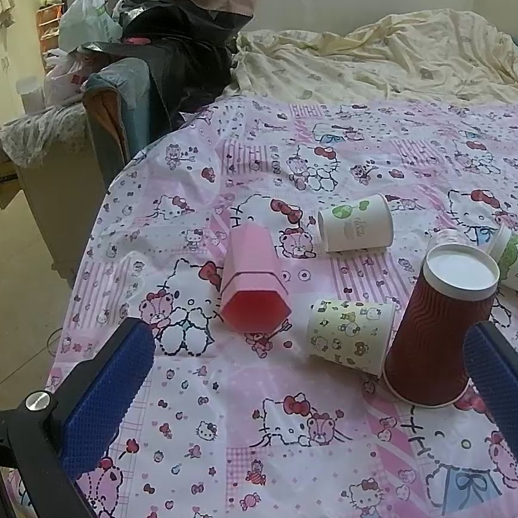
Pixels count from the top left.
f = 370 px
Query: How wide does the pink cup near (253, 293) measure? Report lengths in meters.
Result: I'd put it at 0.058 meters.
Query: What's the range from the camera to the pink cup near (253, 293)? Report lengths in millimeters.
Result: The camera is 326 millimeters from the pink cup near (253, 293).
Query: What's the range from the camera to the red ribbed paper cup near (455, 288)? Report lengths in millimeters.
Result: I'd estimate 234 millimeters.
